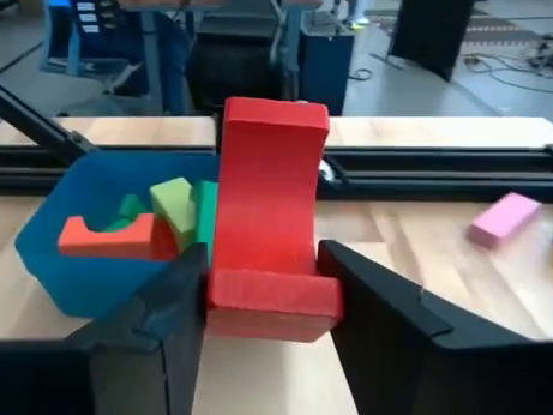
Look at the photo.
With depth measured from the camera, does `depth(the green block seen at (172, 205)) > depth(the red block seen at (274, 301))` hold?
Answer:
yes
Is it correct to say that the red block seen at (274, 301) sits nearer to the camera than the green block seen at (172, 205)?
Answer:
yes
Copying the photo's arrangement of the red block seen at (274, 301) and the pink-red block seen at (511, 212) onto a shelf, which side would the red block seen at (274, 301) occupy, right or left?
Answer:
left
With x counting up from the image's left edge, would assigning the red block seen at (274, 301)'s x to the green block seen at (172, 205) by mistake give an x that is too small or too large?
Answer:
too large
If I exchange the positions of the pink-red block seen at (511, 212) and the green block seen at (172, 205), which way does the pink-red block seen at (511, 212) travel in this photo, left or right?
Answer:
left
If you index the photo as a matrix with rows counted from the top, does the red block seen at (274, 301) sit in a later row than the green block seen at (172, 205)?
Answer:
yes
